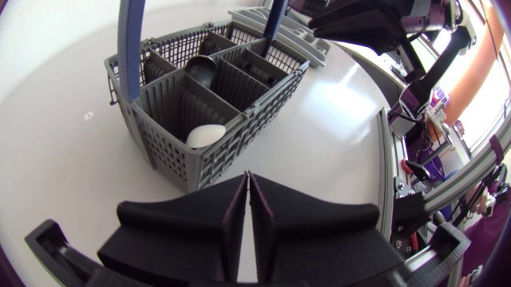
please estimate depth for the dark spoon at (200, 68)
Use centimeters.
16.0 cm.
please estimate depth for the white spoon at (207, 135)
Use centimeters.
11.5 cm.
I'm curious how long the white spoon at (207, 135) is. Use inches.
1.1 in.
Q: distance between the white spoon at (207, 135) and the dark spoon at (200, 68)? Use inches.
3.1 in.
